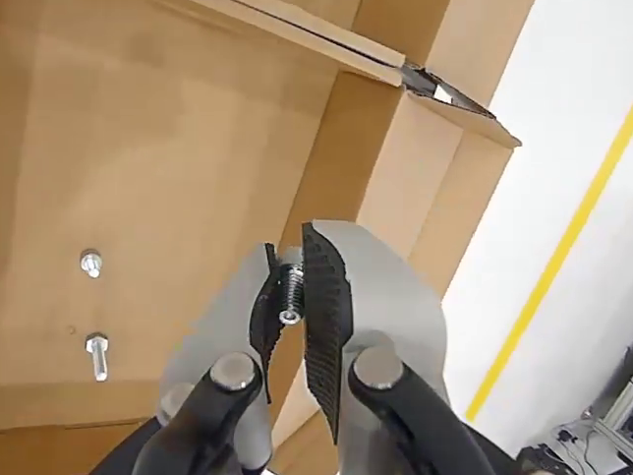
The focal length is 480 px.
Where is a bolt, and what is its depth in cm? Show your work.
Location: (95, 342)
Opposite edges: (97, 332), (97, 381)
Apparent span = 381 - 332 = 49 px
Actual span ≈ 3.5 cm
Depth = focal length · actual span / apparent span = 480 · 3.5 / 49 = 34.3 cm
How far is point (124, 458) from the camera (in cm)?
8.3
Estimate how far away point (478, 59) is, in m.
0.453
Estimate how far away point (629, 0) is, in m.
1.429
